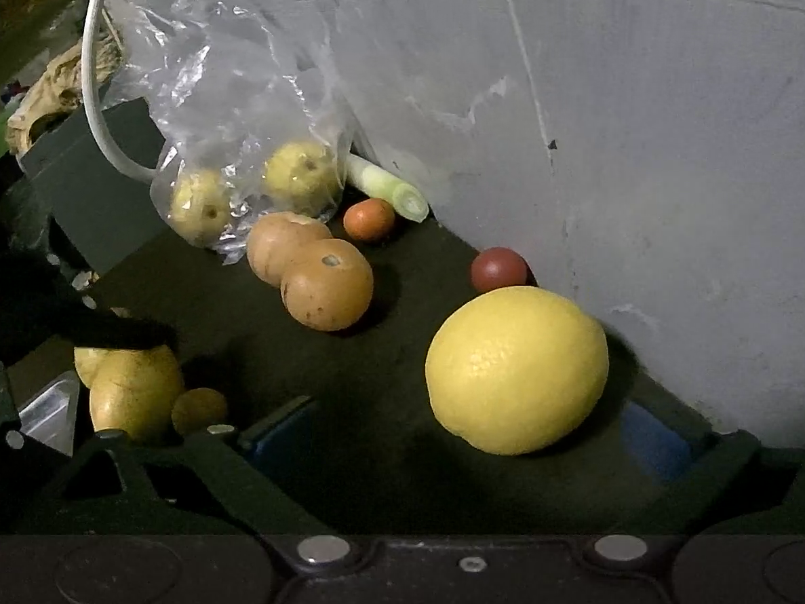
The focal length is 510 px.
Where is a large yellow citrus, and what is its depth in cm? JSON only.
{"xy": [519, 370], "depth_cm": 15.4}
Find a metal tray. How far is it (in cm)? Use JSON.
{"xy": [54, 410], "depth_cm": 27.4}
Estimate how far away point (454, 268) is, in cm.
27.0
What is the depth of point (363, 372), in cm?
23.5
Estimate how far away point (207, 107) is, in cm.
29.4
